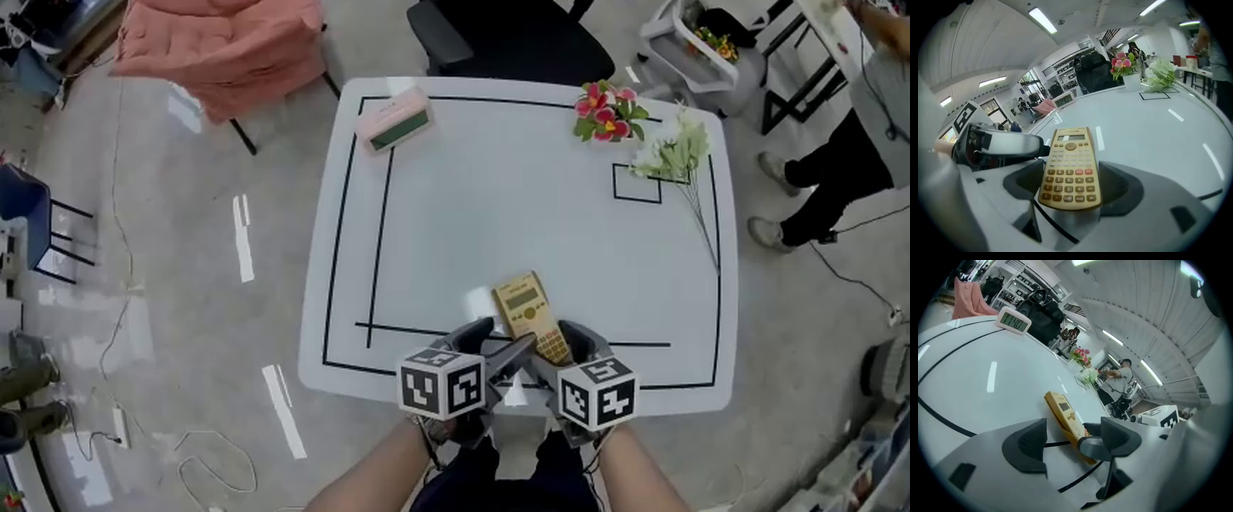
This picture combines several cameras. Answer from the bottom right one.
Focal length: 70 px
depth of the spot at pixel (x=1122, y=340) The depth of the spot at pixel (x=1122, y=340) is 2924 mm.
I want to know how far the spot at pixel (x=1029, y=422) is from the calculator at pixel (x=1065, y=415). The straight-line distance between the spot at pixel (x=1029, y=422) and the calculator at pixel (x=1065, y=415) is 59 mm.
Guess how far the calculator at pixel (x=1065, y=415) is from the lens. In this image, the depth of the calculator at pixel (x=1065, y=415) is roughly 113 mm.
